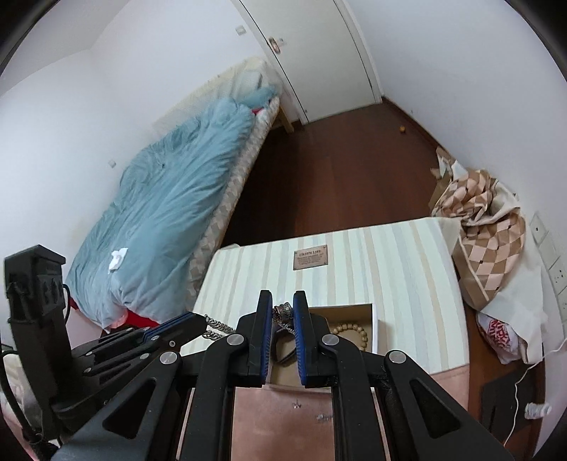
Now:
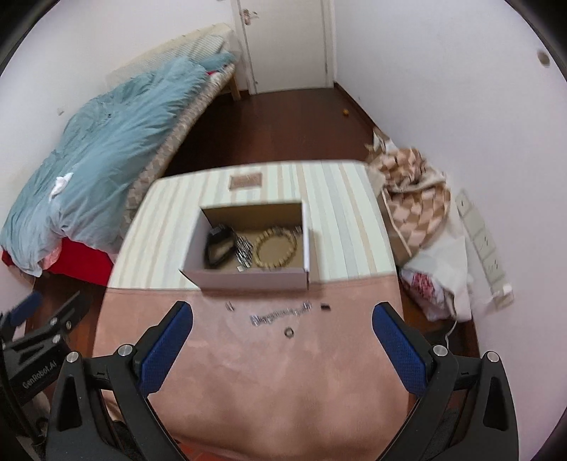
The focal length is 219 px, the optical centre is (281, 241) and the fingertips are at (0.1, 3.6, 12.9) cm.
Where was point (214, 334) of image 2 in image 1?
[281, 426]
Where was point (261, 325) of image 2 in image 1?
[326, 423]
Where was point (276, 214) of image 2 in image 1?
[345, 313]
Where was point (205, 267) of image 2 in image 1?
[272, 366]
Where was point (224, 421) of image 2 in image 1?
out of view
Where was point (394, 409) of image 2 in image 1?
out of view
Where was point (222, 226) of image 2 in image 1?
[288, 323]
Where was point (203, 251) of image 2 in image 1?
[271, 349]
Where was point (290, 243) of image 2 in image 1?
[361, 338]
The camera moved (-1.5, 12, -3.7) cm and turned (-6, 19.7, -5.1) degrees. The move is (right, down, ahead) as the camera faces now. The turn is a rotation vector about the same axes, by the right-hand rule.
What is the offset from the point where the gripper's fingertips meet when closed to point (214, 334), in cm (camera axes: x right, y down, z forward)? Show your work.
In image 1: (281, 426)
Lens distortion: too large to triangulate
Estimated depth ≈ 30.1 cm
Right of the camera ≈ -10.2 cm
Down from the camera ≈ 14.1 cm
From the fingertips = (right, down, depth) - fingertips = (-10.2, 14.1, 30.1) - (0.1, 3.6, 12.9) = (-10.3, 10.5, 17.2) cm
Would the fingertips close on that exact spot? no
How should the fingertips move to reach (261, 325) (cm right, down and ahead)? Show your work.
In image 1: (326, 423)
Lens distortion: too large to triangulate
Estimated depth ≈ 30.4 cm
Right of the camera ≈ -3.0 cm
Down from the camera ≈ 12.4 cm
From the fingertips = (right, down, depth) - fingertips = (-3.0, 12.4, 30.4) - (0.1, 3.6, 12.9) = (-3.1, 8.8, 17.5) cm
Would the fingertips close on that exact spot? no
